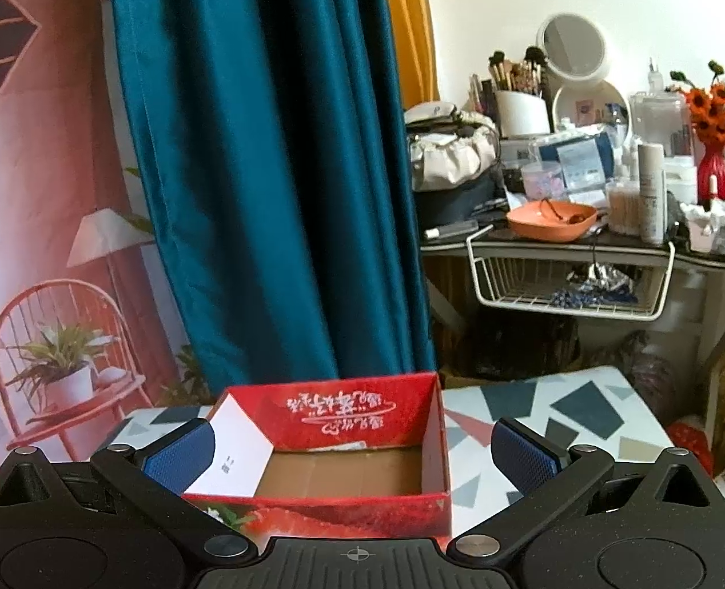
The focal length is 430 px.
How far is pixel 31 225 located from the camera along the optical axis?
0.814 m

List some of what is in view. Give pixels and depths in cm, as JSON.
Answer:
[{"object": "red open-topped cardboard box", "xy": [350, 419], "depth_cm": 57.7}]

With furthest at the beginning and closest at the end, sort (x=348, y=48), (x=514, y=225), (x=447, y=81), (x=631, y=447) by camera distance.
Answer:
(x=447, y=81) → (x=514, y=225) → (x=348, y=48) → (x=631, y=447)

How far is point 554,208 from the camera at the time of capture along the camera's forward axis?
0.701 metres

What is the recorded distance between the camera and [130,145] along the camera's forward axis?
1007mm

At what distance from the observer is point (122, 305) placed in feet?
3.390

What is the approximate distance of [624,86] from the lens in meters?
0.806

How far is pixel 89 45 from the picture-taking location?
0.846 meters

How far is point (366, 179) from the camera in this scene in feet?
2.093

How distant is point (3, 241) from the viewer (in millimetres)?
758

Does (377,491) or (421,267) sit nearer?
(377,491)

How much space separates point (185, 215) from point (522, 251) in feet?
1.791

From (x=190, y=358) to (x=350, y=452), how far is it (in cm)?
79.9

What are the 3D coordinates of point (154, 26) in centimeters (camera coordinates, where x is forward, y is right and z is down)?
(48.1, -29.9, -39.9)

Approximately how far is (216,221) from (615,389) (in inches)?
27.78

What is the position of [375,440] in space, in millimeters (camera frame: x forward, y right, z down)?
(582, 19, 206)

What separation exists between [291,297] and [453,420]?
324 mm
